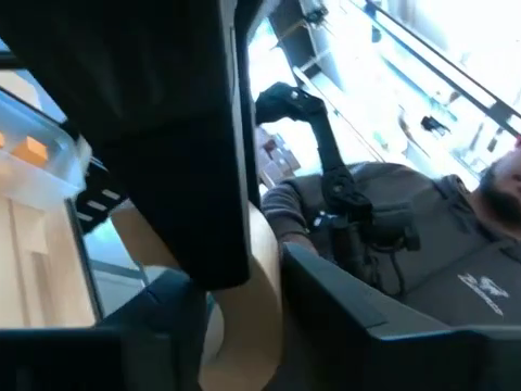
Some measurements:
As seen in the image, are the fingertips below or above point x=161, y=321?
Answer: In the image, the fingertips are above point x=161, y=321.
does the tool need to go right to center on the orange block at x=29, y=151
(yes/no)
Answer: No.
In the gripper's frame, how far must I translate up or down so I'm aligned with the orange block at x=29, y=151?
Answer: It's 4.2cm down in the gripper's frame.
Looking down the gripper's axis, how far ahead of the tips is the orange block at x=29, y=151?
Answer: Still 35.3cm.
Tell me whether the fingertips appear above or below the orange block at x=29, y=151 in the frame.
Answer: The fingertips appear below the orange block at x=29, y=151 in the frame.
